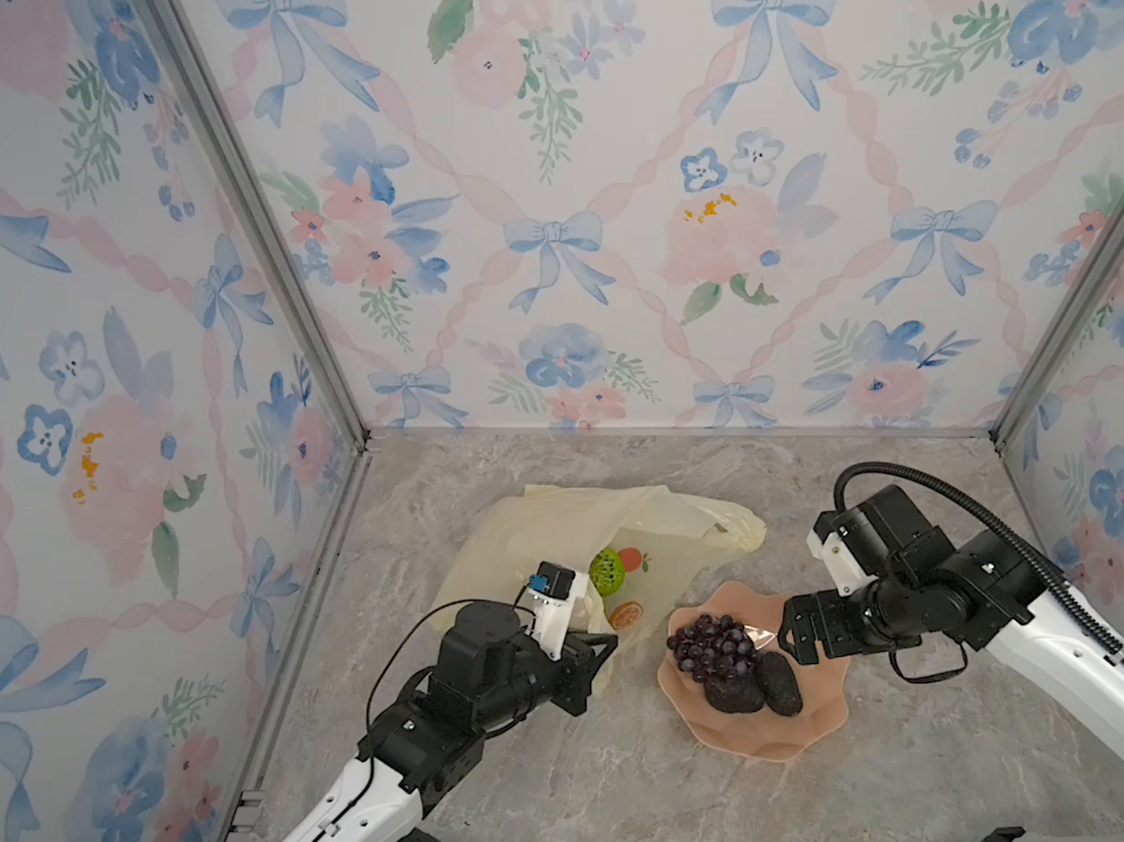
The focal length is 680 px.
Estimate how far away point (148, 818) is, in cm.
73.9
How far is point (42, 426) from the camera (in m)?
0.598
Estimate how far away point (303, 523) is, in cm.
110.0
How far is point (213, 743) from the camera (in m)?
0.863
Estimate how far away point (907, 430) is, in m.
1.289
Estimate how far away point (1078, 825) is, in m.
0.824
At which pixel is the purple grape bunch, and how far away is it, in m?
(720, 647), 0.897 m
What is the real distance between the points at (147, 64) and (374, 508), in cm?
64.0
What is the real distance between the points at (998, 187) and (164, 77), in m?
1.065
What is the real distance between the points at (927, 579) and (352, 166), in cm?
88.9
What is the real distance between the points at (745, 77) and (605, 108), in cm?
18.0
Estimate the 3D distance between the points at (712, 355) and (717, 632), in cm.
49.9
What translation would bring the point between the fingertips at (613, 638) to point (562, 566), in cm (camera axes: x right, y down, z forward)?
-4.9, -8.9, -7.8
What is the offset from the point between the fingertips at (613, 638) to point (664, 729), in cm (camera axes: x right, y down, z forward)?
6.2, 14.6, 12.7
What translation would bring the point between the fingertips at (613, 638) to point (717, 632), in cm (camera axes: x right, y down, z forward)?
13.5, 2.3, 15.2
